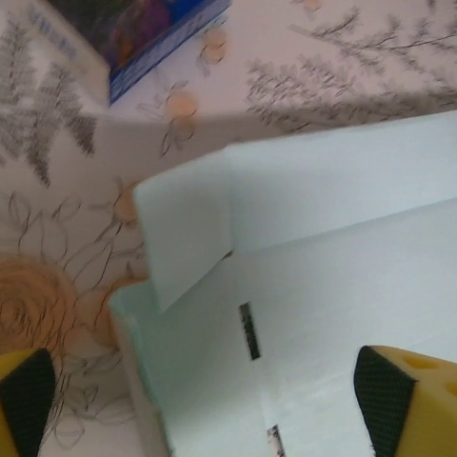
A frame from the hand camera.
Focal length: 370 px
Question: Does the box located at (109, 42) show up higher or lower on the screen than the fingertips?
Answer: higher

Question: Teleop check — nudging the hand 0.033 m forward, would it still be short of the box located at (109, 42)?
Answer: yes

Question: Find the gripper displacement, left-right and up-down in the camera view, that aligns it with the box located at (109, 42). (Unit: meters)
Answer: 0.029 m to the left / 0.074 m up

